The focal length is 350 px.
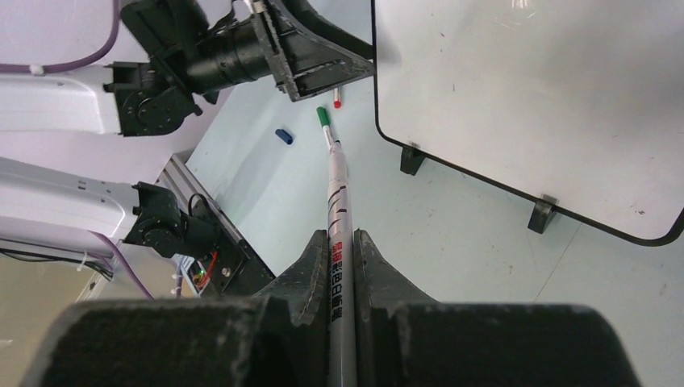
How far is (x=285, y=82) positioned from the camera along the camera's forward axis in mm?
342

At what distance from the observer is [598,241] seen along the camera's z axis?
28.8cm

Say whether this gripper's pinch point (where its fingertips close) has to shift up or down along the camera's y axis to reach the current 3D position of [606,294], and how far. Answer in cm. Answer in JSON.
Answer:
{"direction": "down", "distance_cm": 6.2}

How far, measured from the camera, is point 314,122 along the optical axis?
55.1 cm

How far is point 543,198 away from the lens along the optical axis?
0.300 m

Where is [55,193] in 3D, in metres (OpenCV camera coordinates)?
(-0.336, -0.002, 0.399)

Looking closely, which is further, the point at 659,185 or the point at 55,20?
the point at 55,20

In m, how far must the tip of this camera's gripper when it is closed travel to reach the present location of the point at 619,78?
0.216

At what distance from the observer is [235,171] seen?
633mm

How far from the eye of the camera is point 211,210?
24.55 inches

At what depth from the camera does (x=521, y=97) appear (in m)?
0.275

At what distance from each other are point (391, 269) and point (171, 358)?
0.070 m

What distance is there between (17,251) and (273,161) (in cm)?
55.7

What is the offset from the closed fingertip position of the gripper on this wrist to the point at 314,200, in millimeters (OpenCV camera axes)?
(-43, -10, 344)

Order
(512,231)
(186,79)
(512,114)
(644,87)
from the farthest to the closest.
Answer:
(186,79)
(512,231)
(512,114)
(644,87)

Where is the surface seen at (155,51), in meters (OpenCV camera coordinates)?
(-0.179, -0.136, 0.324)

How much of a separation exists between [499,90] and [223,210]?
1.611 ft

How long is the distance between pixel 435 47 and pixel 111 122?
13.00 inches

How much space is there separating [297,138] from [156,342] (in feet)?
1.787

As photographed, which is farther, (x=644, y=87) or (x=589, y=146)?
(x=589, y=146)

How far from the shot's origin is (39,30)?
564mm

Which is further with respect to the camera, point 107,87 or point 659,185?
point 107,87

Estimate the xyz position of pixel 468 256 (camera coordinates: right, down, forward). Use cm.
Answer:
(12.3, 6.2, 34.6)

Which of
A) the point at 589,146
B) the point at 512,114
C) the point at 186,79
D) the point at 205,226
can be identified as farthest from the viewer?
the point at 205,226

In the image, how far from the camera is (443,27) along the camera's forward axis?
29.5 cm

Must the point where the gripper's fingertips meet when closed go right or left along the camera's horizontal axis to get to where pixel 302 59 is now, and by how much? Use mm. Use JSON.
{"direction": "left", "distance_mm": 40}

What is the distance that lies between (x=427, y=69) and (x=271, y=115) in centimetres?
36.9
